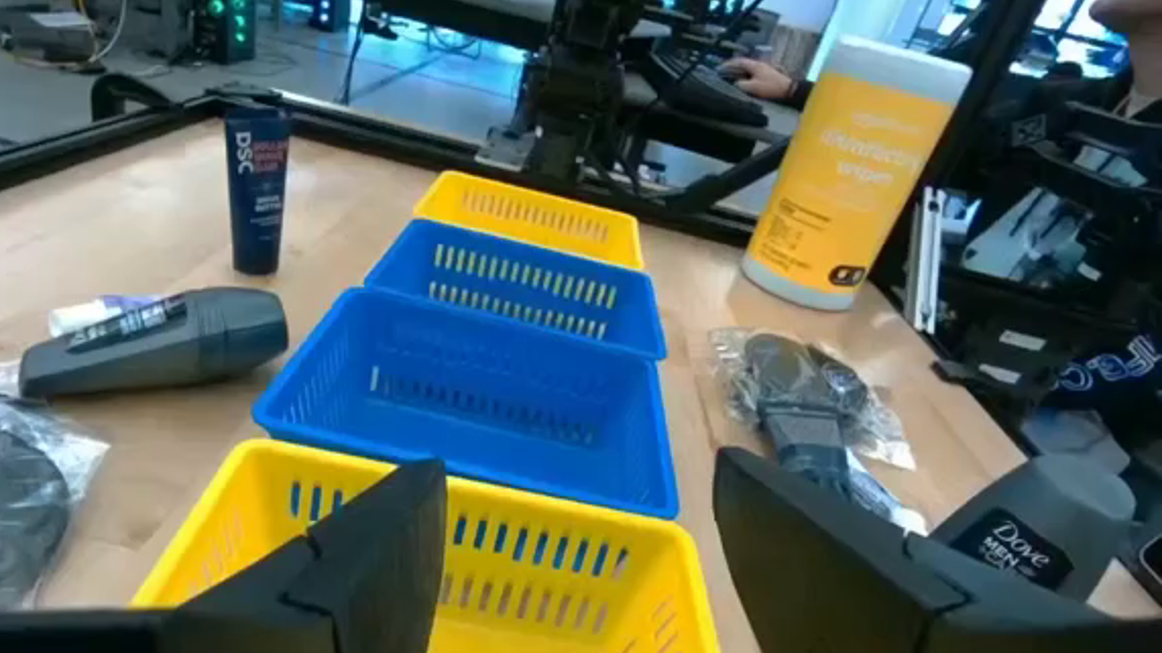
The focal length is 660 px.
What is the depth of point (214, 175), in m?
0.55
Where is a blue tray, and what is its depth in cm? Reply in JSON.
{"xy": [418, 379], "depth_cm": 32.7}
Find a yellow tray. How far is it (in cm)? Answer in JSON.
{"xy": [572, 625], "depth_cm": 22.6}
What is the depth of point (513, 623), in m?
0.23
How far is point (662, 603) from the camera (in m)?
0.20
